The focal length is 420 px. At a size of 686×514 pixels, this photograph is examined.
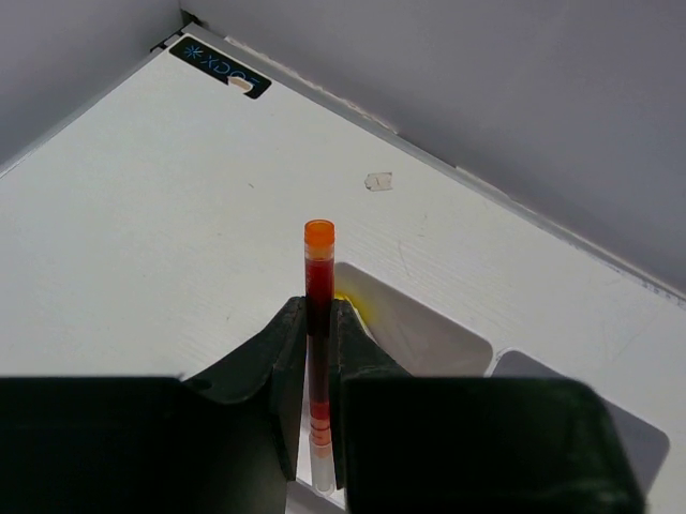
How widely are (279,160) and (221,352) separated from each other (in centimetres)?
19.1

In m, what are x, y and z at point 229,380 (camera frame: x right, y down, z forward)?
(-0.019, 0.022, 0.076)

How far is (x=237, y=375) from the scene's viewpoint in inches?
3.14

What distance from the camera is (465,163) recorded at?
46.6 cm

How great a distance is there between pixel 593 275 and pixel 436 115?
0.741ft

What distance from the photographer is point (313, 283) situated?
13.6 cm

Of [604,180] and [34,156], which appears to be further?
[604,180]

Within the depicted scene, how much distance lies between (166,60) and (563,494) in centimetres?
50.5

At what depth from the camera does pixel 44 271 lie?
0.320 metres

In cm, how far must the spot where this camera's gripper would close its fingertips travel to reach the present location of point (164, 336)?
21.0

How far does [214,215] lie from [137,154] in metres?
0.095

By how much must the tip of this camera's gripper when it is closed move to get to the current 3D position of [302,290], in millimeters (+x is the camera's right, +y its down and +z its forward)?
(-21, 8, 202)

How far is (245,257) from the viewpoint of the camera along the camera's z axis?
1.164 ft

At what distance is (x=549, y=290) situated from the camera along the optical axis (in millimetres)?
396

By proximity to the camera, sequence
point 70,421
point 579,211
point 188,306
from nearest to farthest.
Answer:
point 70,421
point 188,306
point 579,211

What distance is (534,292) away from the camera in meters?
0.391

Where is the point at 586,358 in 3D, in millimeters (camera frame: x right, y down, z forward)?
(224, 86, 370)

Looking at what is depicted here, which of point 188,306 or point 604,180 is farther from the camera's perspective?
point 604,180

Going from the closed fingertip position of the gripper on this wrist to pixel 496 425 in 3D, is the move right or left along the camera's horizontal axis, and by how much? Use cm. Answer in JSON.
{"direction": "right", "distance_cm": 1.8}

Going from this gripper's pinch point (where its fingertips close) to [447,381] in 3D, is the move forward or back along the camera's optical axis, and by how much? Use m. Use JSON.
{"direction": "back", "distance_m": 0.115}

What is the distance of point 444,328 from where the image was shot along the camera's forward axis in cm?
22.0

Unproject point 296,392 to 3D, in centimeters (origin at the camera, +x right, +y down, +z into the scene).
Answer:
(-0.8, 2.8, 9.1)

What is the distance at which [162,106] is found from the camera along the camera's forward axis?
1.346ft

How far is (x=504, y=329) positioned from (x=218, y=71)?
385 mm

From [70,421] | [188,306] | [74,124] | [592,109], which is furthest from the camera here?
[74,124]

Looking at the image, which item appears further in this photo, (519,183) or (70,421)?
(519,183)

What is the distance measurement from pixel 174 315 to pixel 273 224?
114 mm
